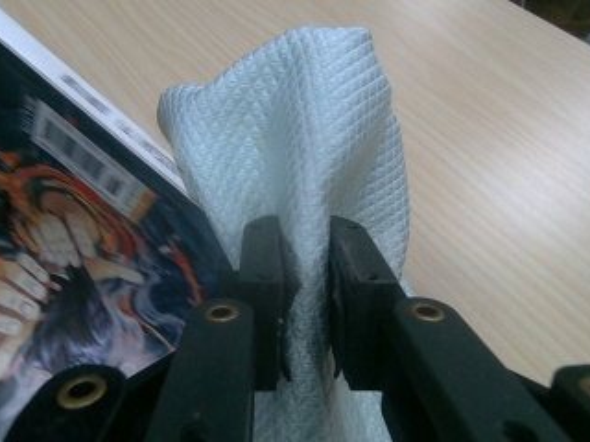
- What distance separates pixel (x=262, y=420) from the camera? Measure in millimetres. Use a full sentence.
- Along the camera's viewing axis, pixel (x=262, y=420) is 83 mm out.
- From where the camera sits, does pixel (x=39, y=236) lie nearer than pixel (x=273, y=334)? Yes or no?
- No
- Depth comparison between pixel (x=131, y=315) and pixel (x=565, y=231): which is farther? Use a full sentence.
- Of pixel (x=131, y=315) and pixel (x=565, y=231), the camera is farther from pixel (x=565, y=231).
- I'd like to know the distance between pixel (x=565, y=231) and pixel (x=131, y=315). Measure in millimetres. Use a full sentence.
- The Euclidean distance from pixel (x=565, y=231) to pixel (x=131, y=315) measures 259 mm.
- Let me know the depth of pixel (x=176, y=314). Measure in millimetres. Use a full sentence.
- The camera's distance to pixel (x=176, y=314) comes out to 150 mm.
